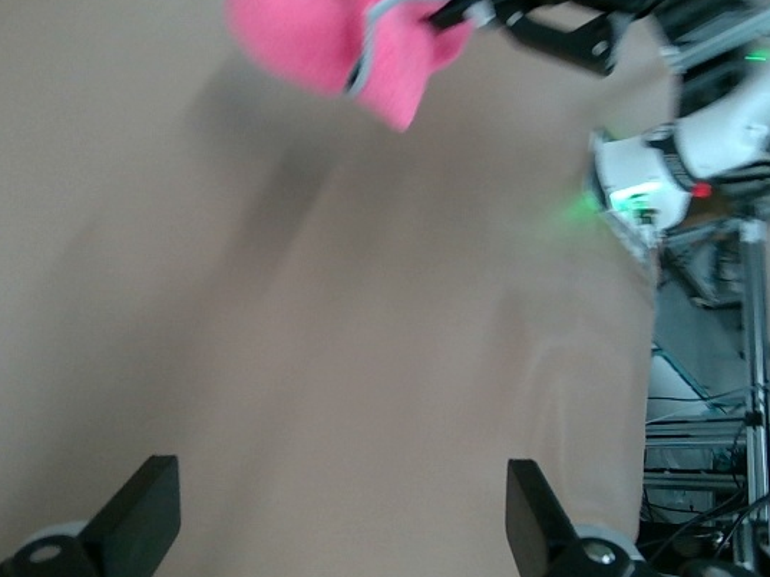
Find the gripper displacement, left-right and up-down in the camera view, that aligns it with the towel at column 341, row 10.
Left 16 millimetres; up 211 millimetres

How far is it, along the gripper's heading, from the fingertips to the towel at column 341, row 10?
229 millimetres

